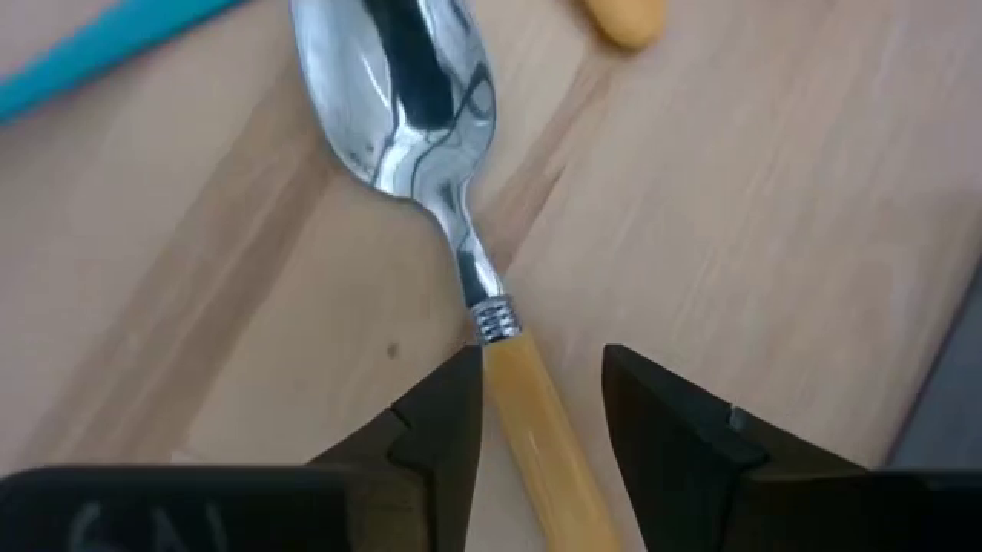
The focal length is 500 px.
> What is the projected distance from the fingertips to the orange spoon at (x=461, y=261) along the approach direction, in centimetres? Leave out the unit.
1.9
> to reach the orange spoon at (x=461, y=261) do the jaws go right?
Nope.
